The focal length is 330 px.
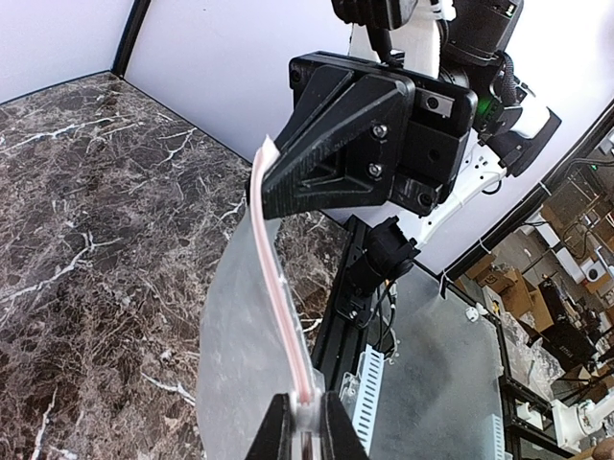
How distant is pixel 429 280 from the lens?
76.5cm

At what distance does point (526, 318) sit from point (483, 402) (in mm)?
2791

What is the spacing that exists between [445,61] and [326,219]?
526mm

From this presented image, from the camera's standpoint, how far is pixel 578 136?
507 mm

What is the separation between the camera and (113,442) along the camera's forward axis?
0.784 ft

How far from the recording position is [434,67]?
0.480ft

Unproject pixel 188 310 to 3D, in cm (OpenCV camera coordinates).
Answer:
(-13.9, 10.0, 39.1)

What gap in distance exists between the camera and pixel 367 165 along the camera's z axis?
0.152 m

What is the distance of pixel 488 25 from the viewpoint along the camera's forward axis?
149mm

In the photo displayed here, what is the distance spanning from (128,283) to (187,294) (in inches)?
3.14

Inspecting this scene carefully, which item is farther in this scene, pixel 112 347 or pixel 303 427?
pixel 112 347

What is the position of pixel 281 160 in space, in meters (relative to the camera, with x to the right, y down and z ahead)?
(-0.007, -0.026, 0.121)

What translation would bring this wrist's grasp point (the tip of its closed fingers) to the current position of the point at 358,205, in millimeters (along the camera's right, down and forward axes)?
(26, -66, 66)

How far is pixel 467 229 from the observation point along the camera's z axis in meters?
0.703

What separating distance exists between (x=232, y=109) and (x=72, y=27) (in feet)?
1.382

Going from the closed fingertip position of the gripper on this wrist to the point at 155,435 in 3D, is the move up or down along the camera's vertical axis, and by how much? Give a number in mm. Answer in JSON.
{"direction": "down", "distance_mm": 153}

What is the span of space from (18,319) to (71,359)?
76 mm

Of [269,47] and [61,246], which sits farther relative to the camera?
[269,47]

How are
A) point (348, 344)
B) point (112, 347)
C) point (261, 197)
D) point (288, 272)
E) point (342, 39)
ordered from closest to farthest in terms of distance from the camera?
point (261, 197) → point (112, 347) → point (348, 344) → point (288, 272) → point (342, 39)

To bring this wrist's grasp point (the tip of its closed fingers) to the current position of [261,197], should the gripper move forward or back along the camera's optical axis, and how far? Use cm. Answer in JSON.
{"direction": "forward", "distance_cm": 2.4}

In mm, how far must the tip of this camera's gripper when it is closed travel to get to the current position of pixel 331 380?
371

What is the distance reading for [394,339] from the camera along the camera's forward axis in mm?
552

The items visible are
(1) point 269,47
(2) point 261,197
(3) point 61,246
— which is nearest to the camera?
(2) point 261,197

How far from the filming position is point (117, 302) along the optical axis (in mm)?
343

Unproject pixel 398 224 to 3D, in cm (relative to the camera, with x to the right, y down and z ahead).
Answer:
(15.7, -1.0, 50.3)

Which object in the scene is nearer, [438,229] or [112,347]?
[112,347]

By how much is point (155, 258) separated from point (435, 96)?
1.285 feet
